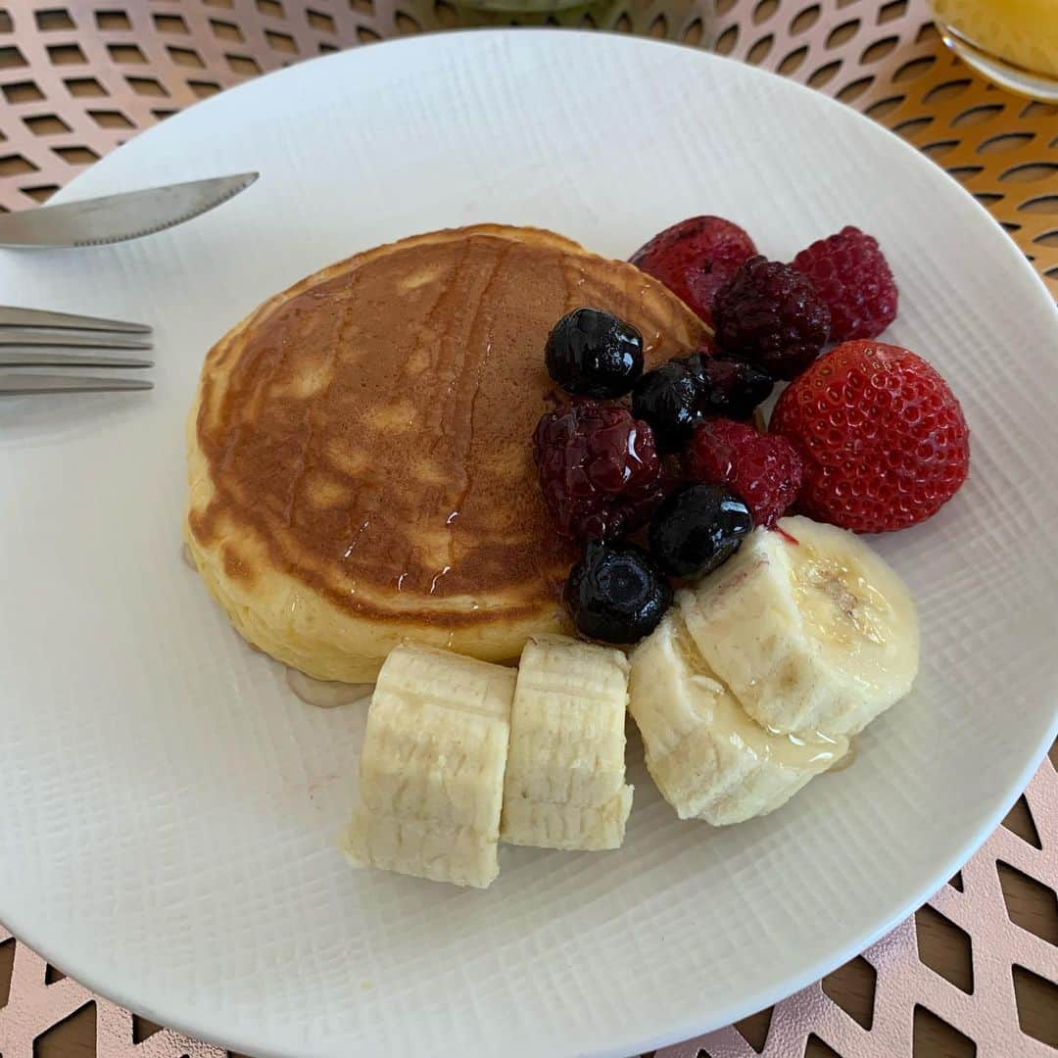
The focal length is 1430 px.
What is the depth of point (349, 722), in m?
0.227
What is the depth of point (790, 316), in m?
0.235
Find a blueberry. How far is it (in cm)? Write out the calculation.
Location: (698, 529)
Opposite edges: (653, 556), (743, 503)
Span in the image = sqrt((743 - 653)**2 + (556 - 503)**2) = 104 px
Real span ~ 1.5 cm
Distance from the camera = focal length * real span / span in the image = 1430 * 1.5 / 104 = 20.6 cm
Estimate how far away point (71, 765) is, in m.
0.222
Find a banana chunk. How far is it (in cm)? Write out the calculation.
Location: (434, 768)
Opposite edges: (421, 876), (447, 651)
Span in the image = sqrt((447 - 421)**2 + (876 - 651)**2) = 226 px
Real span ~ 3.2 cm
Distance from the camera = focal length * real span / span in the image = 1430 * 3.2 / 226 = 20.2 cm
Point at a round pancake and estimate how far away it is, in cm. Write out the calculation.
Location: (398, 446)
Opposite edges: (246, 636), (563, 238)
Span in the image = sqrt((563 - 246)**2 + (636 - 238)**2) = 509 px
Real span ~ 8.3 cm
Distance from the camera = focal length * real span / span in the image = 1430 * 8.3 / 509 = 23.3 cm
